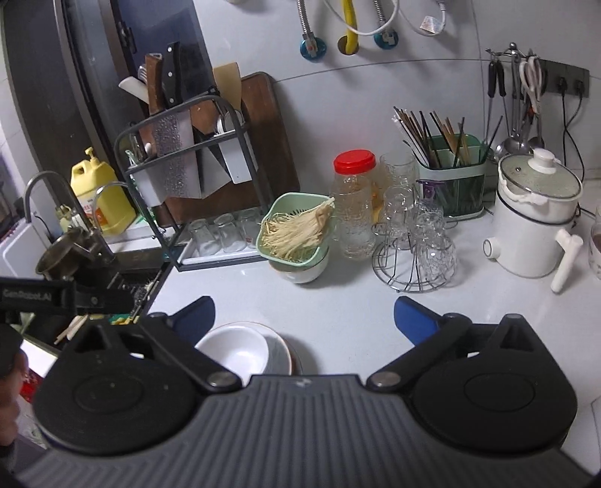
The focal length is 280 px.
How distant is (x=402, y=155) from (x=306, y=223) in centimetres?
28.1

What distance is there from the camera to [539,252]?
35.2 centimetres

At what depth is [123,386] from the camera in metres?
0.04

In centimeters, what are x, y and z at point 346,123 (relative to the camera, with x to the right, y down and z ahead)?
(9.4, -24.1, 59.0)

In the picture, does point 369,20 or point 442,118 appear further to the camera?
point 442,118

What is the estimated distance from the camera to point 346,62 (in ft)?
1.68

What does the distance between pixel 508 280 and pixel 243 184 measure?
0.59 metres

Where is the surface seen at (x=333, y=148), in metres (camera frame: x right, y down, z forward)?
(0.067, -0.190, 0.626)

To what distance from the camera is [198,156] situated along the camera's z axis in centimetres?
50.9

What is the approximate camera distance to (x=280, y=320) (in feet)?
1.58

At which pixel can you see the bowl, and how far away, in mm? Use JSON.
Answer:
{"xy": [236, 353], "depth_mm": 400}

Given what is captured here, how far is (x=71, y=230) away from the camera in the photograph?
0.90m

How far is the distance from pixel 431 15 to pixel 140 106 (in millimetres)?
851

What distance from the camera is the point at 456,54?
0.46 metres

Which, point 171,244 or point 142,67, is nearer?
point 142,67

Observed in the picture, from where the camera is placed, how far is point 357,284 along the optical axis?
510 mm

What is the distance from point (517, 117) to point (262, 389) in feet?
2.17

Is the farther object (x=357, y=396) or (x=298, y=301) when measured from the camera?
(x=298, y=301)
